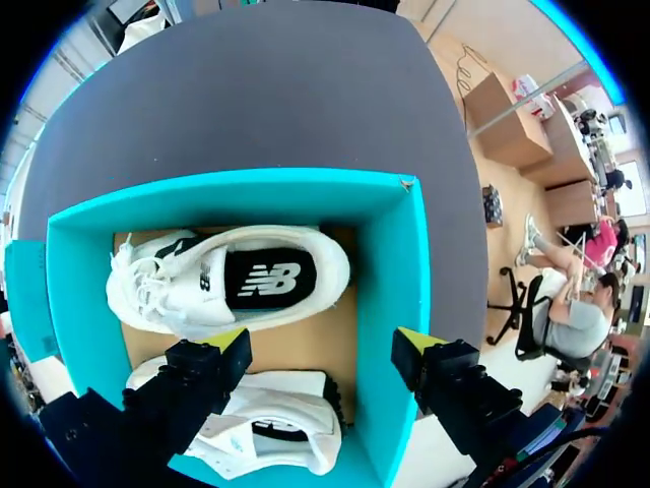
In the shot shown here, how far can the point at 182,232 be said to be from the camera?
200mm

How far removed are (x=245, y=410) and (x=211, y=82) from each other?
44.8 cm

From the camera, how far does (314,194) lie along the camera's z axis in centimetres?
13.5

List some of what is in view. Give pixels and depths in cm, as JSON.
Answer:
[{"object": "end wall", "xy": [401, 276], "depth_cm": 13.7}]

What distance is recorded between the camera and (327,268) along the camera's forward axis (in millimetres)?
120

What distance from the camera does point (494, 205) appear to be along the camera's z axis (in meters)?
1.068

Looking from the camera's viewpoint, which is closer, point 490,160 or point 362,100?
point 362,100

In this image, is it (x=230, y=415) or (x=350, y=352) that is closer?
(x=230, y=415)

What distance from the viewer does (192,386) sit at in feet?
0.162

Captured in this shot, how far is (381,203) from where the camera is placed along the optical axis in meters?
0.149

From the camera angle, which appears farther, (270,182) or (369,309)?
(369,309)

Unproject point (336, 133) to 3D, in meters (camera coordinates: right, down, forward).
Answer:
(0.018, -0.155, 0.260)

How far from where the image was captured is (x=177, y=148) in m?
0.232

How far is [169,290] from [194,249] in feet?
0.150

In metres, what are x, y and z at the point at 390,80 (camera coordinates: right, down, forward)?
(0.117, -0.294, 0.277)

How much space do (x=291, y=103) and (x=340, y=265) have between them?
0.847ft

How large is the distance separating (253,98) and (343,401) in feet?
1.468

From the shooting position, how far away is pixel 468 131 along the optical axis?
1.176 meters
